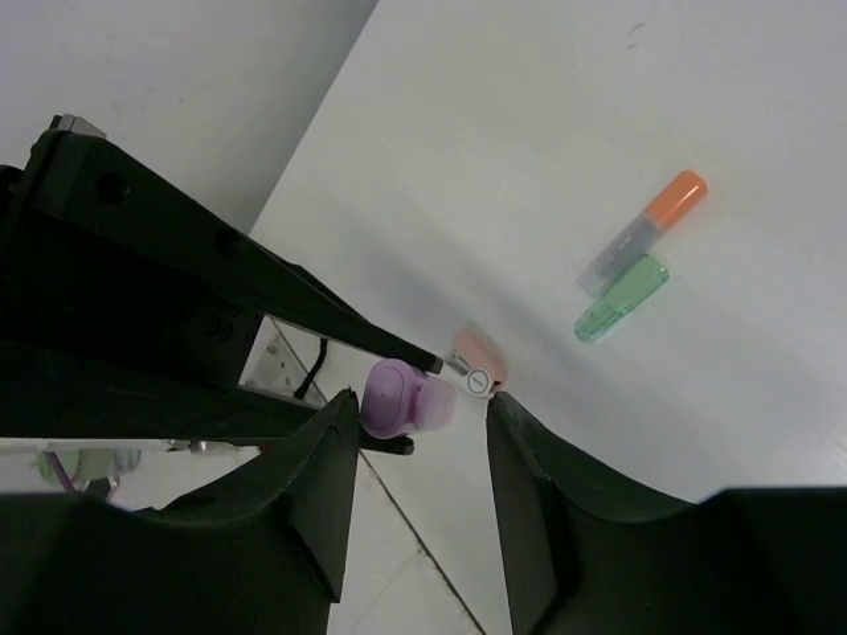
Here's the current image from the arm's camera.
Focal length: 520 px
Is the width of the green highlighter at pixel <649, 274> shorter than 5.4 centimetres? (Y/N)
Y.
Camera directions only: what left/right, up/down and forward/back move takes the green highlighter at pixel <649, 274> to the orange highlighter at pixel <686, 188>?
Right: 2.3 centimetres / up: 6.3 centimetres / back: 1.3 centimetres.
